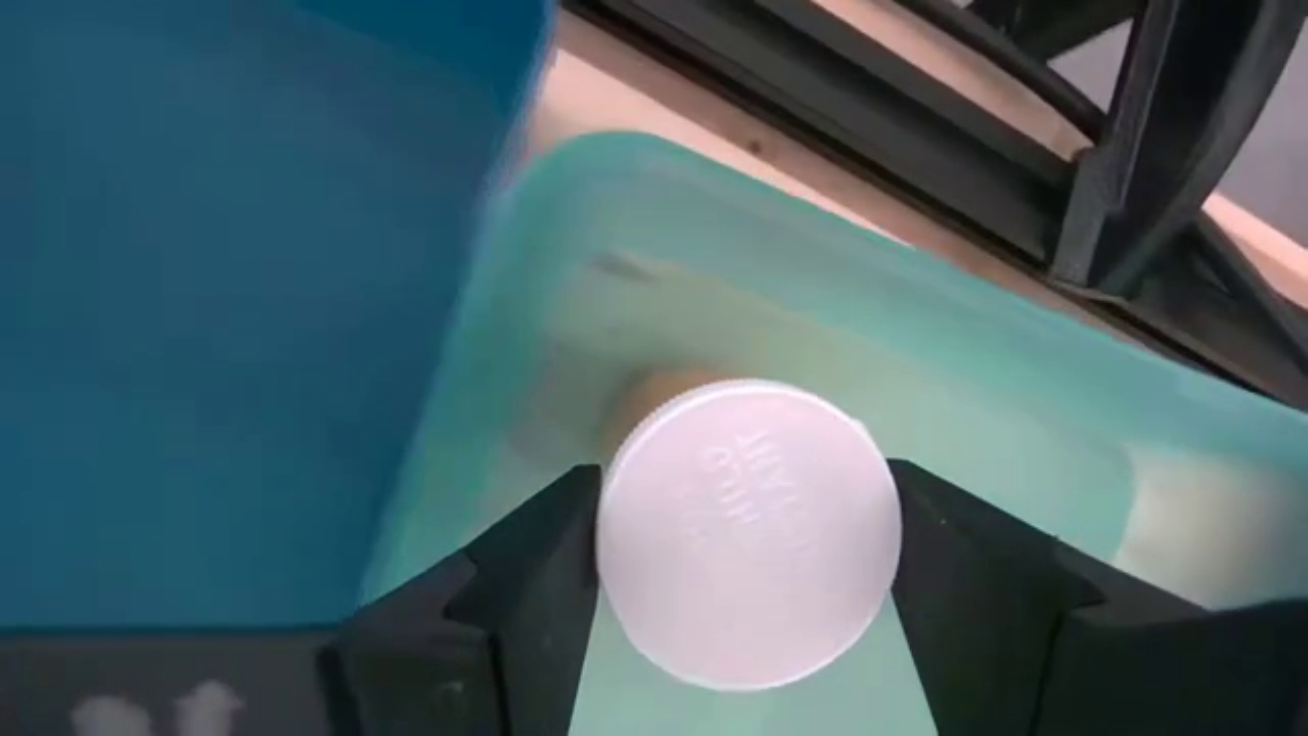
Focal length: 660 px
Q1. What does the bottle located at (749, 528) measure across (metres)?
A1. 0.043 metres

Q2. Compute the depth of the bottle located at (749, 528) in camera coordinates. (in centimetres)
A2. 9.3 centimetres

